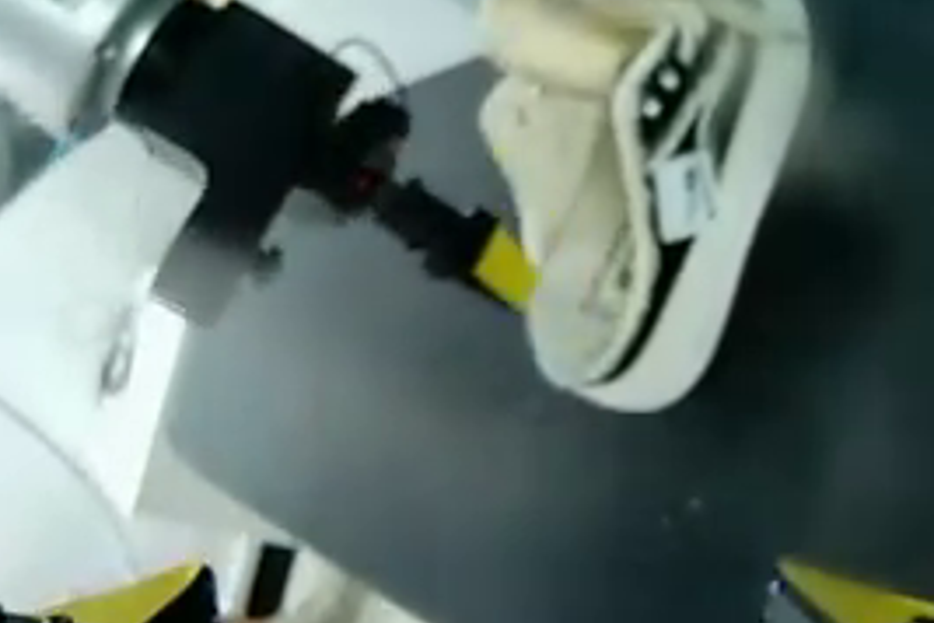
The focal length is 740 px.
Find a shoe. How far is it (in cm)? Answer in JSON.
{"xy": [638, 120], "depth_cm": 28.1}
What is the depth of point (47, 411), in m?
1.385
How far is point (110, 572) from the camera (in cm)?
149.6
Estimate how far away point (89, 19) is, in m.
0.217
